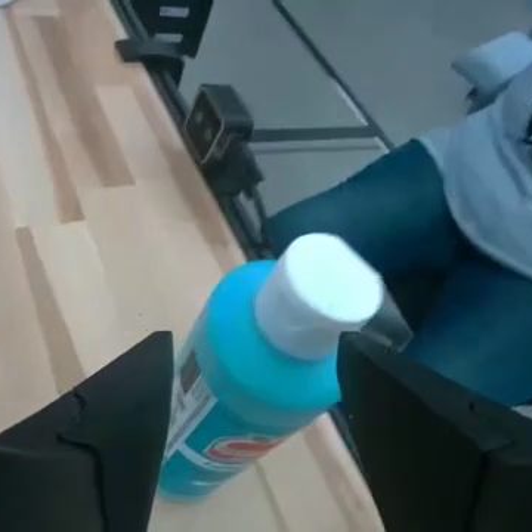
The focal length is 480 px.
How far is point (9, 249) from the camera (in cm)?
28.5
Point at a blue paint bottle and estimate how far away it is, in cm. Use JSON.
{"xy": [256, 384], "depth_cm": 13.0}
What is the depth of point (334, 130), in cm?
205.3
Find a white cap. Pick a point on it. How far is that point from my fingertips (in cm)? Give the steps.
Where the fingertips would meet: pixel (266, 354), depth ≈ 11.0 cm
White cap: pixel (318, 300), depth ≈ 11.6 cm
Forward = object depth - fingertip depth = 11.6 - 11.0 = 0.6 cm
Right of the fingertips ≈ 1.3 cm
Down from the fingertips ≈ -1.2 cm
Straight-line distance = √(forward² + right² + down²) = √(0.6² + 1.3² + (-1.2)²) = 1.9 cm
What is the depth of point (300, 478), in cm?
25.9
